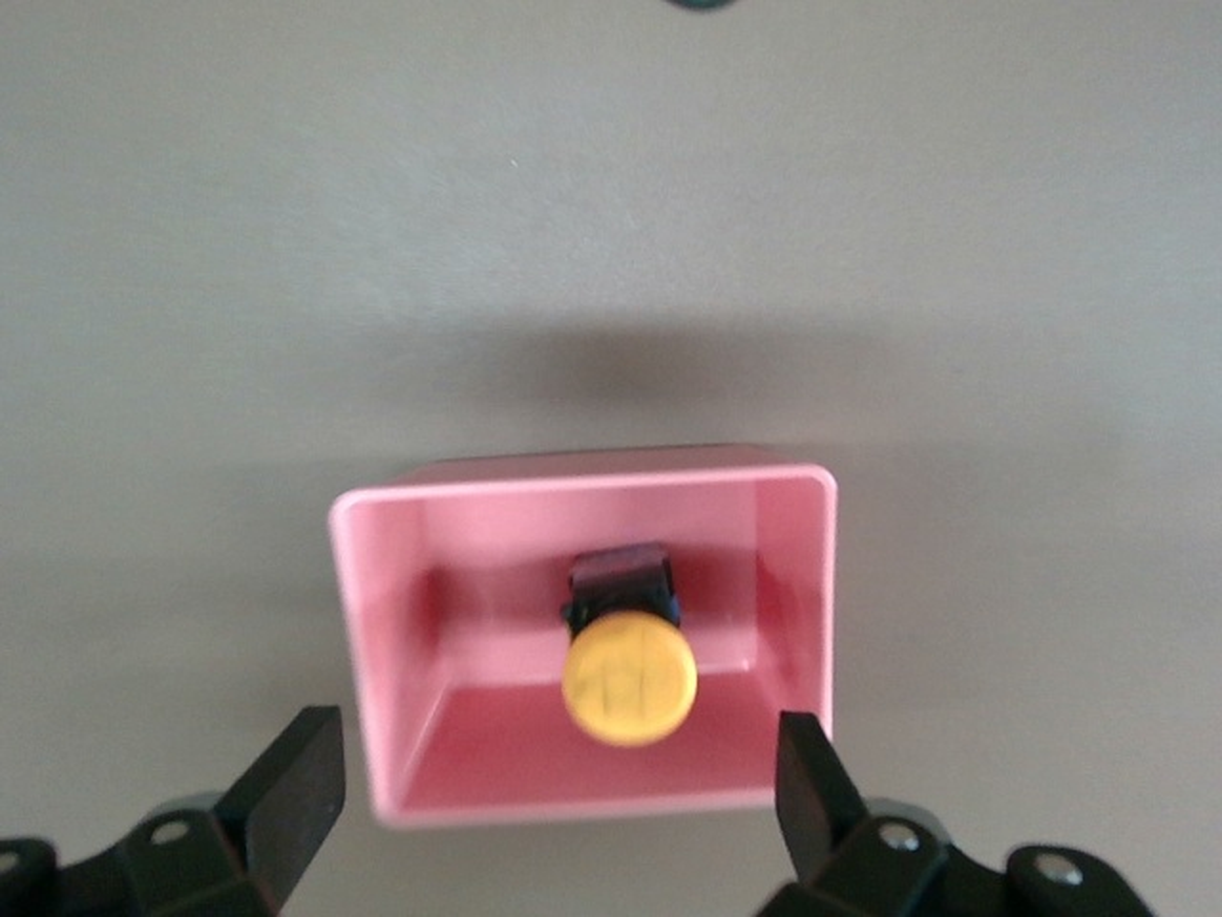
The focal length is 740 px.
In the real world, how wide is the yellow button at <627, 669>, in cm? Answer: 3.6
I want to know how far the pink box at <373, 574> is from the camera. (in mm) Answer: 227
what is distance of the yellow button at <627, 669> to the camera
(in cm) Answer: 21.6
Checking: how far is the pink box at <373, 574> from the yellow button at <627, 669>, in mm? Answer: 83
